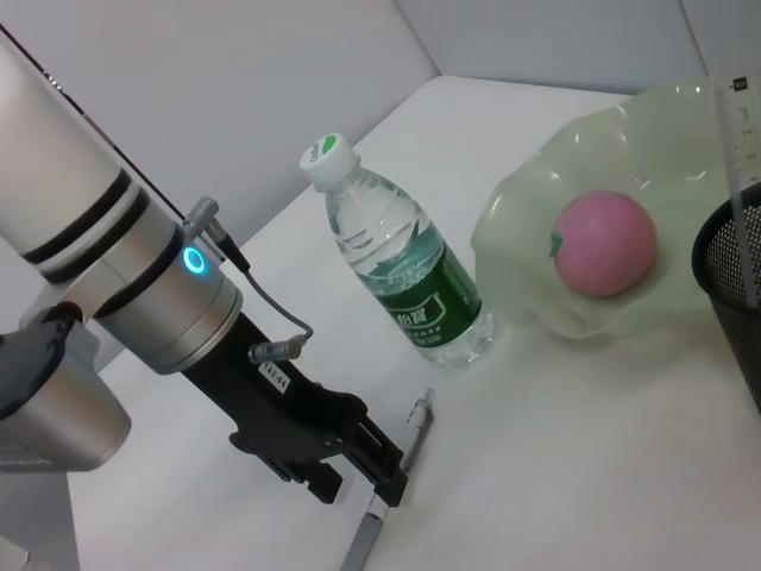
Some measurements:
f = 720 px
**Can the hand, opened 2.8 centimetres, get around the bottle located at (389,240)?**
no

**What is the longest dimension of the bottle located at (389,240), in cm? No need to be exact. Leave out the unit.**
18

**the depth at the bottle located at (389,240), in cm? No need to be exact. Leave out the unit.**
44

